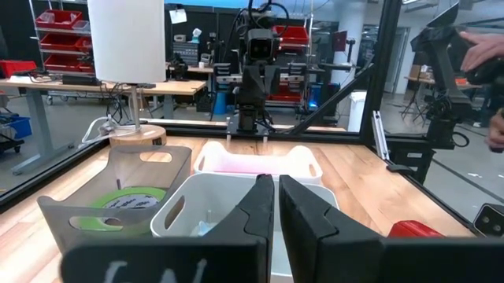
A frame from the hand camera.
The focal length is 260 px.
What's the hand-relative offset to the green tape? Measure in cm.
Left by 19.9 cm, down by 15.5 cm, forward by 24.1 cm.
